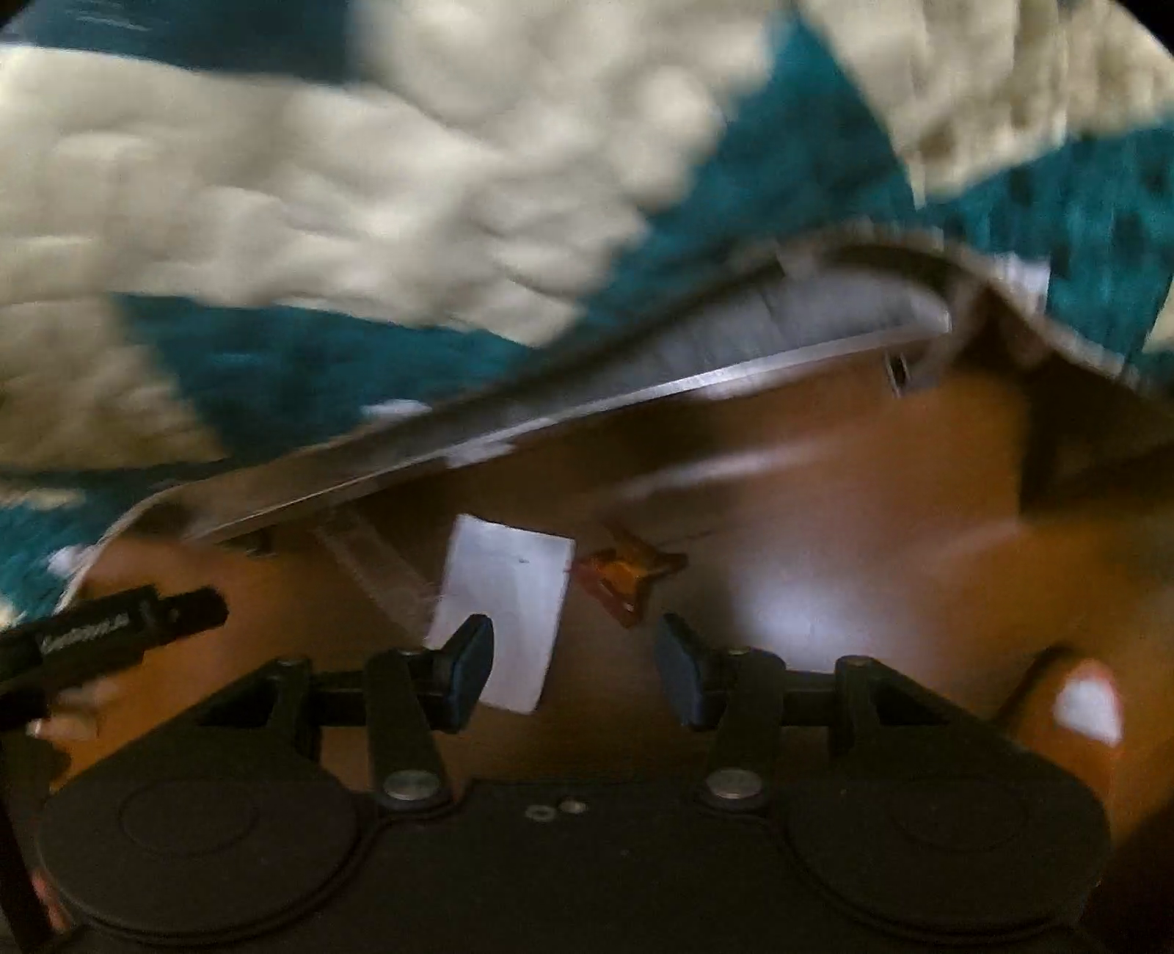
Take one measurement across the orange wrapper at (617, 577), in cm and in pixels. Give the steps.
Real size: about 5.1 cm
Endpoints: (598, 602), (646, 543)
Size in pixels = sqrt((646 - 598)^2 + (602 - 543)^2) = 76 px
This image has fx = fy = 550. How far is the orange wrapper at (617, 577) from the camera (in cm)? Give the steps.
Distance from the camera = focal length * real size / size in pixels = 550 * 5.1 / 76 = 36.9 cm
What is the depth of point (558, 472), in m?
0.395
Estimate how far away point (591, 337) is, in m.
0.178
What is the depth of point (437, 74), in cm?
7.0
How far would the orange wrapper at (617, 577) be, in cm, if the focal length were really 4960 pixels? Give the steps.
Distance from the camera = focal length * real size / size in pixels = 4960 * 5.1 / 76 = 332.8 cm
